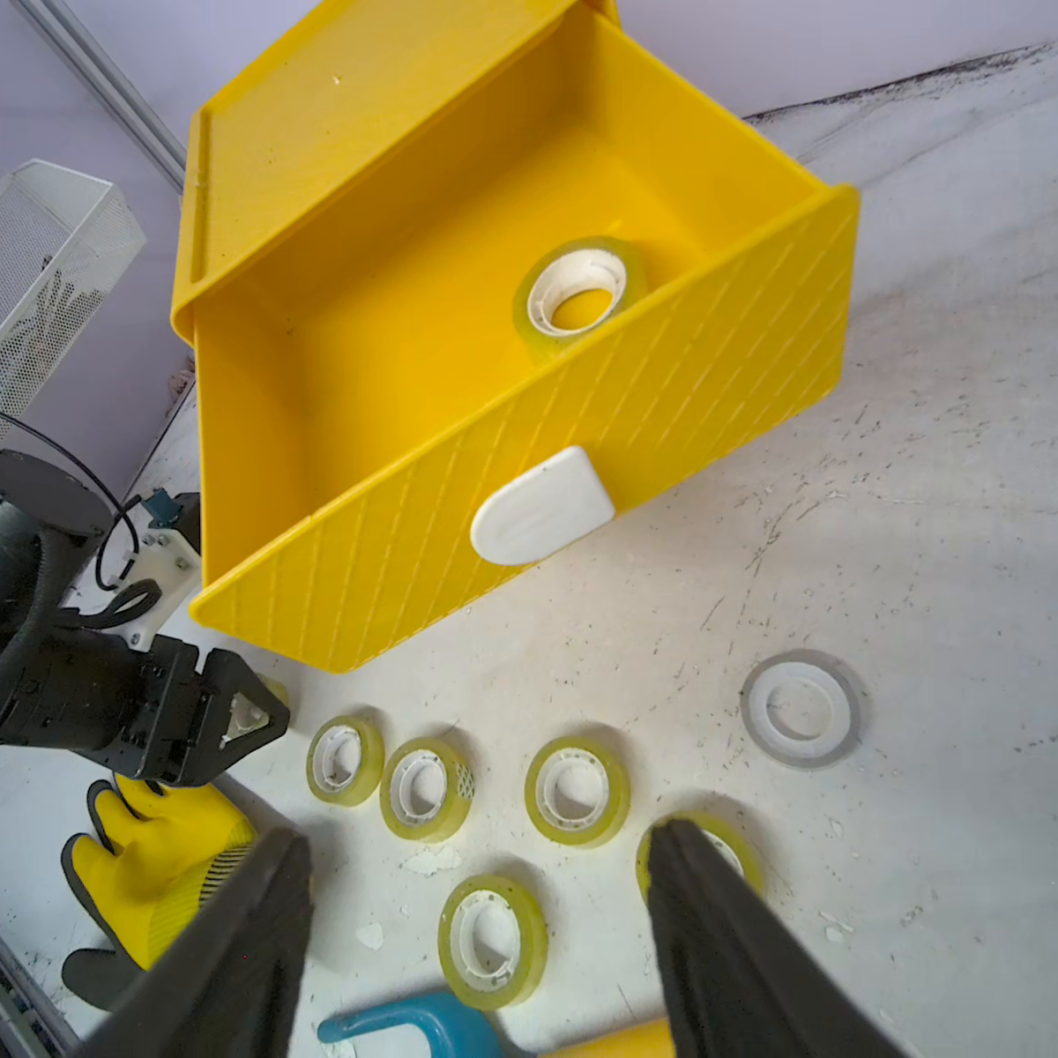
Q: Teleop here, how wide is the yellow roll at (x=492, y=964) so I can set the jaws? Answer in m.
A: About 0.051 m, judging by the image.
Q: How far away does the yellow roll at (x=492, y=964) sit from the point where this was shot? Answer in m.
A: It's about 0.277 m away.
